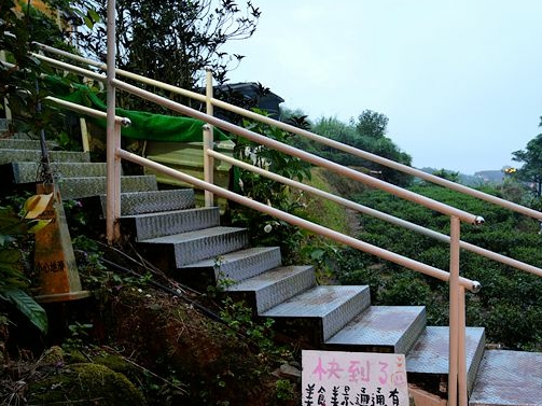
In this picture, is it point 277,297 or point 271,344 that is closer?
point 271,344

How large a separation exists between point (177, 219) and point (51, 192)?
108 centimetres

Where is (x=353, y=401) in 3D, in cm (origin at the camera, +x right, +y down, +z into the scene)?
(36, 86, 226)

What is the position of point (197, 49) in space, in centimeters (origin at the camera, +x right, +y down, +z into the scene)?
(-81, -182, 700)

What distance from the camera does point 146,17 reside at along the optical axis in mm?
6870

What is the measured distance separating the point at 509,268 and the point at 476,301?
151 cm

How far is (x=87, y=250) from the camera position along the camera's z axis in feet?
10.2

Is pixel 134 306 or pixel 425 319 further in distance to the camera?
pixel 425 319

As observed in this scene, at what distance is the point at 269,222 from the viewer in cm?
405

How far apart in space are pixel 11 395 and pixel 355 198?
10445 mm

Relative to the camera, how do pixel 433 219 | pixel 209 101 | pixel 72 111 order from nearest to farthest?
pixel 209 101
pixel 72 111
pixel 433 219

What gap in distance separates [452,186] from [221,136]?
8.59 ft

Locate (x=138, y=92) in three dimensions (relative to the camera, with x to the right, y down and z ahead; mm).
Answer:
(-742, -637, 3488)

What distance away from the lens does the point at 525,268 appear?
287 cm

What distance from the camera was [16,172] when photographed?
3.42 meters

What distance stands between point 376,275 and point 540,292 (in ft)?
6.37

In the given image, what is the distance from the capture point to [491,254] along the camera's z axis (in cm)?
305

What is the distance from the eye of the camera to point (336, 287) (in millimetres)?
3628

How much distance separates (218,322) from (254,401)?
483 mm

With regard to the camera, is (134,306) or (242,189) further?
(242,189)

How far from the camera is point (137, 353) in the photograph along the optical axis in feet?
8.46

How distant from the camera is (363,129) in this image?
1971 centimetres

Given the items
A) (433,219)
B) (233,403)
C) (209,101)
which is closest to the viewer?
(233,403)
